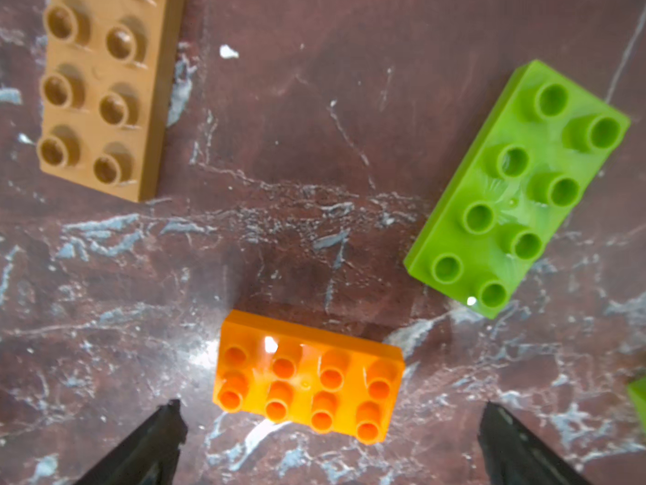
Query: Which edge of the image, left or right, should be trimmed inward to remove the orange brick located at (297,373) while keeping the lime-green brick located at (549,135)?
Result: left
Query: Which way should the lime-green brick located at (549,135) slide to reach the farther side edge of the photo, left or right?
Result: left
